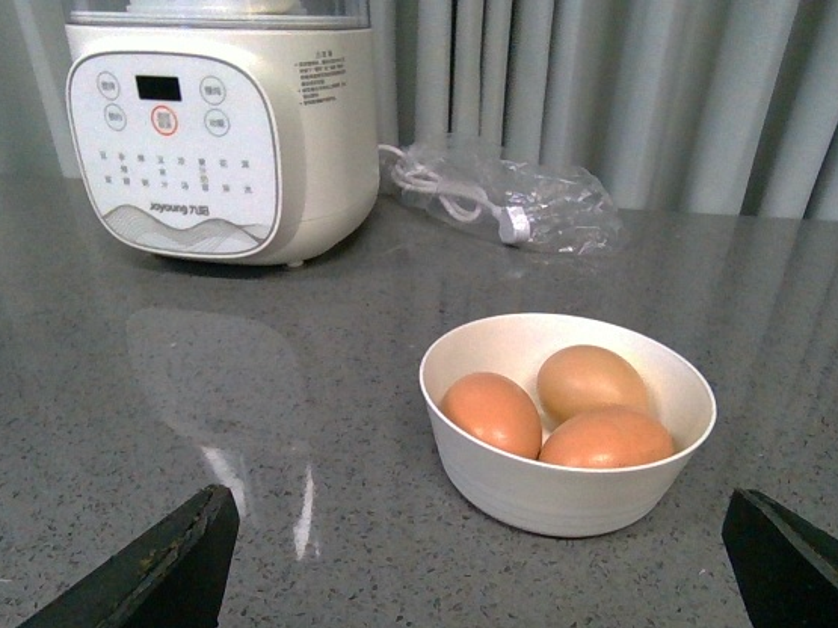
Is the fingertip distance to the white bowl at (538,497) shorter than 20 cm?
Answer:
yep
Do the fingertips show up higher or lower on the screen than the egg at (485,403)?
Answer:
lower
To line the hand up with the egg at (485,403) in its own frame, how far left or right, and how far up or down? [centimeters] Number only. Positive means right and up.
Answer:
1.8, -6.4
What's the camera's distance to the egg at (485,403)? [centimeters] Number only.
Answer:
24.3
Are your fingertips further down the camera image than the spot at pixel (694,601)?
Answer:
nope
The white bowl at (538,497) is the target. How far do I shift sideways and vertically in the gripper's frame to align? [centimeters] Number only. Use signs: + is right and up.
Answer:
3.4, -7.7
